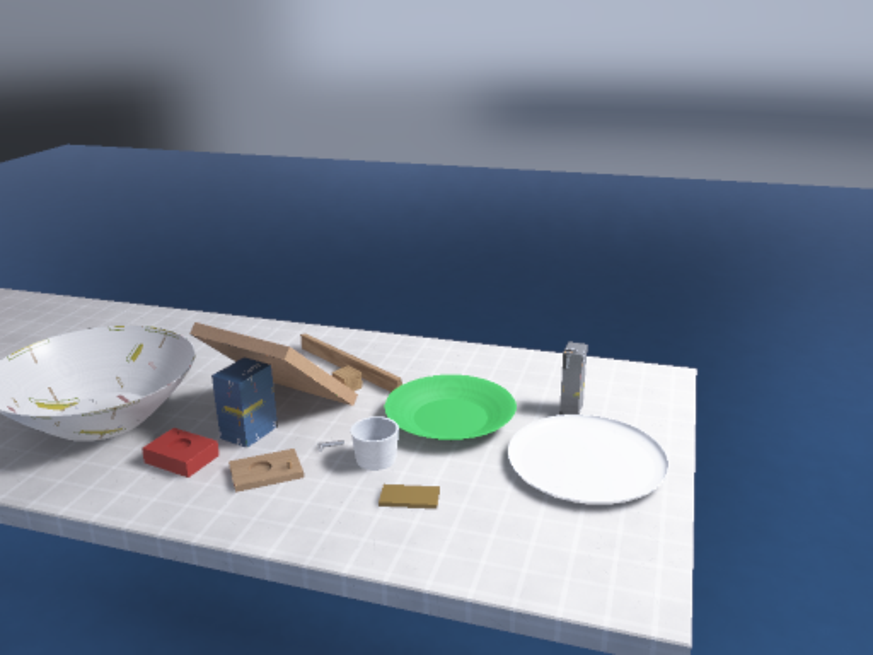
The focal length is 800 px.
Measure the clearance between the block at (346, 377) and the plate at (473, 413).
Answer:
0.067 m.
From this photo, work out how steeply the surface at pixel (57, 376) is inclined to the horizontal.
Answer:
45 deg.
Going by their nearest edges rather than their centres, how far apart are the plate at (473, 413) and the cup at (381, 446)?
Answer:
0.018 m.
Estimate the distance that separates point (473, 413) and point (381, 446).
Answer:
0.172 m.
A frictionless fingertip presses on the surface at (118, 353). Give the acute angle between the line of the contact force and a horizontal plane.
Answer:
43 deg.
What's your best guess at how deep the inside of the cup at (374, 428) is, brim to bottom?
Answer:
0.040 m.
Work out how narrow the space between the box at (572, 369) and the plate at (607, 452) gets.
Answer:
0.015 m.
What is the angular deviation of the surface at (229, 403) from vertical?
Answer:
0 deg.
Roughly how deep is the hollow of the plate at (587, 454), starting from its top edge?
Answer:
0.010 m.
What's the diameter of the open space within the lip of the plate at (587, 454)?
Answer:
0.185 m.
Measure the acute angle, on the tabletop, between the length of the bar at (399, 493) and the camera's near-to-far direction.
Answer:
84 deg.
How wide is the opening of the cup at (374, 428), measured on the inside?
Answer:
0.052 m.
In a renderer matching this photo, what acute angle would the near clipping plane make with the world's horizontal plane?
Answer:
66 deg.
